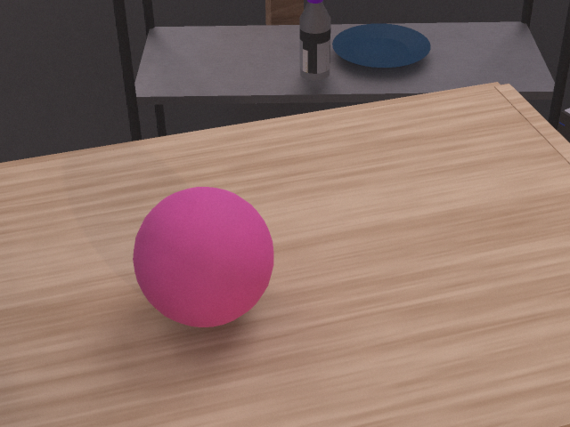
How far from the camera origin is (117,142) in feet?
7.12

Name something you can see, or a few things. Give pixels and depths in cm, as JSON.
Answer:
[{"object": "ball", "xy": [203, 256], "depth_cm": 24.3}]

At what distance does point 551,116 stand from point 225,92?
2.028ft

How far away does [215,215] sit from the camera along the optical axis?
248 mm

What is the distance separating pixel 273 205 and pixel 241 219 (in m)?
0.07

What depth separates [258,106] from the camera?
7.533 feet

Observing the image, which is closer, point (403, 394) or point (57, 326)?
point (403, 394)

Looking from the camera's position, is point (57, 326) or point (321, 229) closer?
point (57, 326)

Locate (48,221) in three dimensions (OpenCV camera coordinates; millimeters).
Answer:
(-79, 3, 311)

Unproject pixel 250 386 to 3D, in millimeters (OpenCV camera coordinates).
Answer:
(-9, 47, 250)

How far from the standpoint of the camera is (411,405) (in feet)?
0.80

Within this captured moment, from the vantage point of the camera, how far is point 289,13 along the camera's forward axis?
2.50m

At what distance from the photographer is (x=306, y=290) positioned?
281mm

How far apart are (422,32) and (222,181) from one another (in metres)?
1.68

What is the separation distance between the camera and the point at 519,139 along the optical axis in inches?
13.68

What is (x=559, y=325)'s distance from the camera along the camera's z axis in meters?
0.27

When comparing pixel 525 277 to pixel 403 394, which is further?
pixel 525 277

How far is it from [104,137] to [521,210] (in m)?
1.95
